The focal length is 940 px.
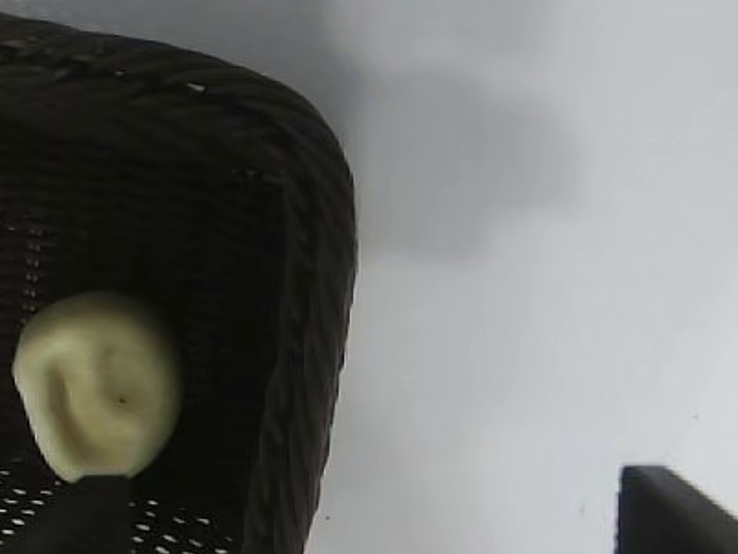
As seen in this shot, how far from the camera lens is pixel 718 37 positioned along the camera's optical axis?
30.8 cm

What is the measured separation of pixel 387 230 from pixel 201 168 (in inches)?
2.70

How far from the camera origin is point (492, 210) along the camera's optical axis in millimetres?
324

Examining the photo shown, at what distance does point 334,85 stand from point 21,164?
0.119 meters

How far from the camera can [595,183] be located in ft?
1.037

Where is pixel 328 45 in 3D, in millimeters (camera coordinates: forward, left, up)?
(338, 14, 82)

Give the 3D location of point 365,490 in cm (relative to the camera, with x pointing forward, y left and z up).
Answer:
(33.3, 0.1, -7.6)

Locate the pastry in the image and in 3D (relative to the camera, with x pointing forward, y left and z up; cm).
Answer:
(96, 383), at (31.4, 9.1, -3.6)

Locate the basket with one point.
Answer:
(304,339)

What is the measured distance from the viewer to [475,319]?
325 mm

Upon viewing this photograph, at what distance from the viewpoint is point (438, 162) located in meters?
0.328

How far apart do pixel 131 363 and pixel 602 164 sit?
0.171m

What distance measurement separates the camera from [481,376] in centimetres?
32.4

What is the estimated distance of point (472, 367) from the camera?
32.5 centimetres

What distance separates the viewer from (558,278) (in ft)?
1.045

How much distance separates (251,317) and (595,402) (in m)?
0.121
